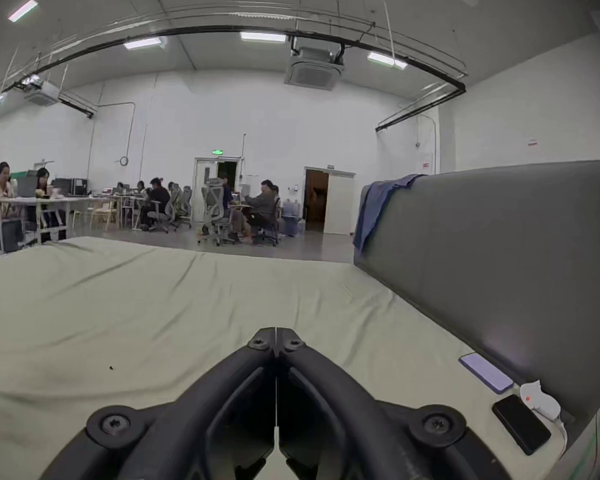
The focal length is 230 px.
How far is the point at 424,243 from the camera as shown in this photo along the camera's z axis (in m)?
0.787

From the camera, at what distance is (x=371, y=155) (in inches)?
291.22

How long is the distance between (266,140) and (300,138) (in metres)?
1.113

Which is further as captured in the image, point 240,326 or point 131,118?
point 131,118

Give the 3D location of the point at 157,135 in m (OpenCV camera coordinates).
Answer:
(-4.609, -3.408, 6.125)

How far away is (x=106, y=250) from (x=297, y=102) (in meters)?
7.412

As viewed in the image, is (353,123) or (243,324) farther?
(353,123)

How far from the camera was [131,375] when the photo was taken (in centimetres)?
30.9

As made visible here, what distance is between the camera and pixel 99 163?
5823 millimetres

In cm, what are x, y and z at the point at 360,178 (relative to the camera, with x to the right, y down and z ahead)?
(207.2, -204.7, 747.5)

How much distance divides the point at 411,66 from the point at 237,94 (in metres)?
5.531

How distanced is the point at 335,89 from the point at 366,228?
7.581 m

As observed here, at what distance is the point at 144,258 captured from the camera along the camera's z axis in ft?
3.294

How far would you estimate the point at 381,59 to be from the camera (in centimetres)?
494.6

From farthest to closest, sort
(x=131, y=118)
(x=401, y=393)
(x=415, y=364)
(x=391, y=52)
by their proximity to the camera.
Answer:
(x=131, y=118) > (x=391, y=52) > (x=415, y=364) > (x=401, y=393)

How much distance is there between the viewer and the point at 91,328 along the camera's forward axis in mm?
386

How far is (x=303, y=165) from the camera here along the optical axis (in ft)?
23.304

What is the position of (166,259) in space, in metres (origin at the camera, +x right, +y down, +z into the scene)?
(-0.692, 0.107, 1.073)

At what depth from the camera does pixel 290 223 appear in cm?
627.0

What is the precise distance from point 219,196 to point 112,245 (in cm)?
281.0

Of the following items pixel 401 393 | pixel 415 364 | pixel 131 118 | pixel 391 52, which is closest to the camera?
pixel 401 393

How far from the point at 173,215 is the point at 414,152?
8.157m

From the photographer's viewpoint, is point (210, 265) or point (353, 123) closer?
point (210, 265)
